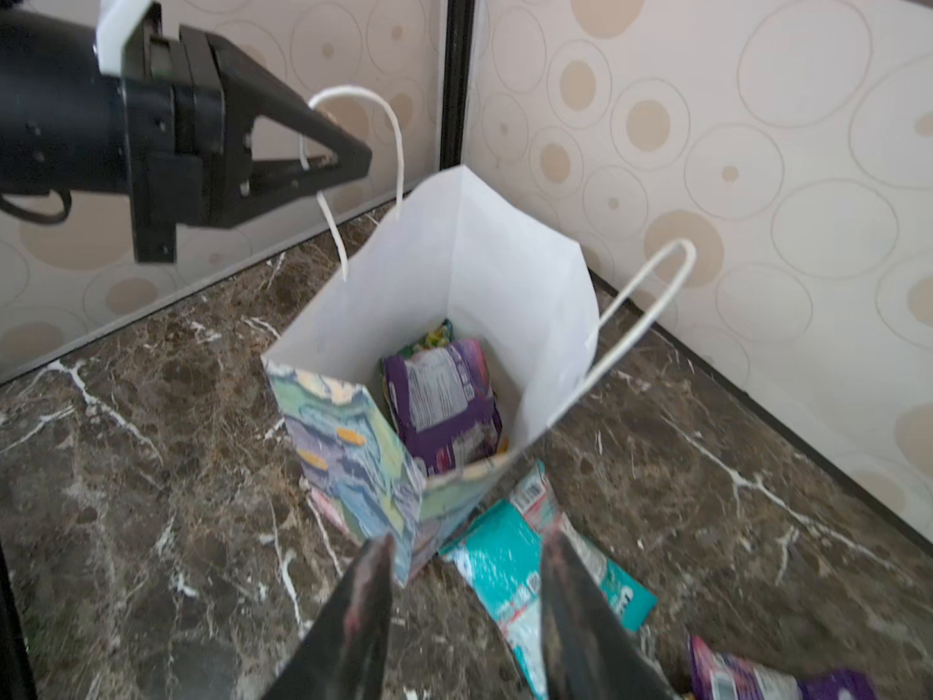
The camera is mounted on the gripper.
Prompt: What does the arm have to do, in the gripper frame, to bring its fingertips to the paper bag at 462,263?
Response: 0.1 in left, 2.1 in down, 12.4 in forward.

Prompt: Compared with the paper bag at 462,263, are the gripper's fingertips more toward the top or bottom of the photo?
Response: Bottom.

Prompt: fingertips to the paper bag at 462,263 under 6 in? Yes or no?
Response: No.

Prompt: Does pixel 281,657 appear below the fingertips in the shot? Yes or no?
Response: Yes.

